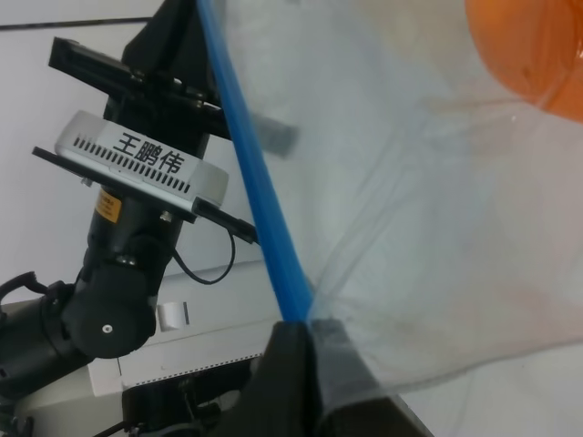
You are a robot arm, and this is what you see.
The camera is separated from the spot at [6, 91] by 26.0 inches.
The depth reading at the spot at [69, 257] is 30.5 inches.
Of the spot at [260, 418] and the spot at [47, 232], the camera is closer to the spot at [260, 418].
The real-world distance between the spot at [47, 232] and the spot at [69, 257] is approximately 1.9 inches.
